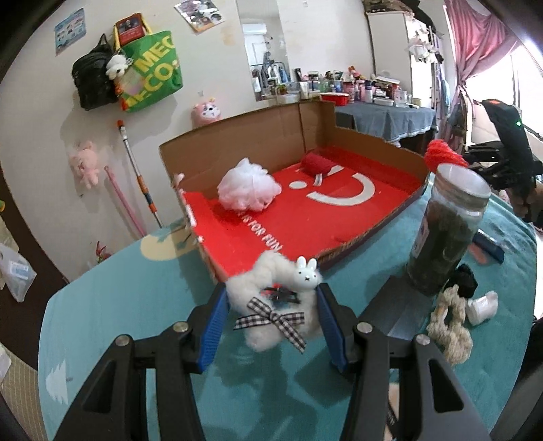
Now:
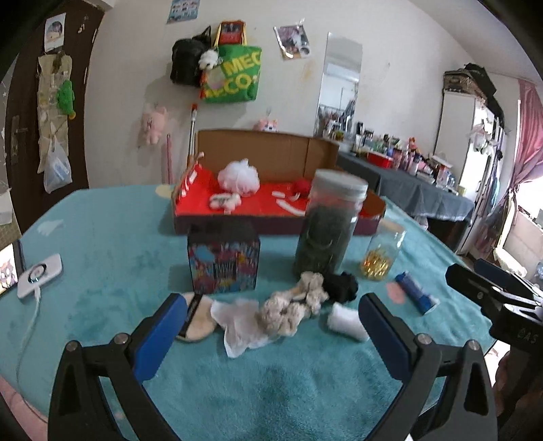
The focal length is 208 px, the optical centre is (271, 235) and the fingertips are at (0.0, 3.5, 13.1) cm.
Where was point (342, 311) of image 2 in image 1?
[480, 306]
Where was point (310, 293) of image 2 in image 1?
[459, 308]
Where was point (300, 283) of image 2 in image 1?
[442, 303]
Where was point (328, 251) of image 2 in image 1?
[457, 260]
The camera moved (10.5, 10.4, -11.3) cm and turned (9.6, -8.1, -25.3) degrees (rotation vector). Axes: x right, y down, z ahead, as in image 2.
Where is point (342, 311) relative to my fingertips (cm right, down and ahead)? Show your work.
Same point in image 1: (480, 306)
Lens distortion: too large to triangulate
Estimated depth ≈ 18.5 cm
Right of the camera ≈ 6.9 cm
Down from the camera ≈ 7.4 cm
From the fingertips = (right, down, depth) − fingertips = (6.9, 7.4, 18.5) − (0.0, 3.5, 13.1) = (6.9, 3.9, 5.4) cm
Between the fingers? no
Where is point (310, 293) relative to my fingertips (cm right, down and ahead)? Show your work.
Same point in image 1: (459, 308)
Lens distortion: too large to triangulate
Estimated depth ≈ 19.9 cm
Right of the camera ≈ 3.9 cm
Down from the camera ≈ 5.8 cm
From the fingertips = (right, down, depth) − fingertips = (3.9, 5.8, 19.9) − (0.0, 3.5, 13.1) = (3.9, 2.3, 6.8) cm
Between the fingers? no
